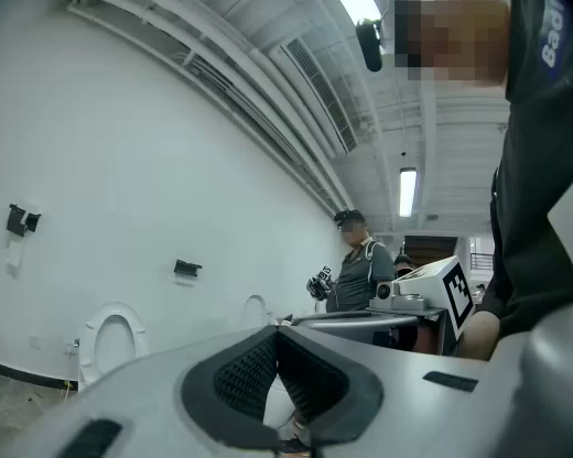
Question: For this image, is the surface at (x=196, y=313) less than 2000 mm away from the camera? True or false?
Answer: true

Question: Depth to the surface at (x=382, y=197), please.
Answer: 2675 mm

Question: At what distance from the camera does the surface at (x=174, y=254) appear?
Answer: 1013 mm

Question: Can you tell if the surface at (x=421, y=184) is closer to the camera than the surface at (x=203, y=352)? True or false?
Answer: false

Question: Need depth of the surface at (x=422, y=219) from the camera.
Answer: 2805 mm

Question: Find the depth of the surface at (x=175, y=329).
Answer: 938 mm

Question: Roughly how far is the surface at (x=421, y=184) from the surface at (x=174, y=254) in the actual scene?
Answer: 3086 mm

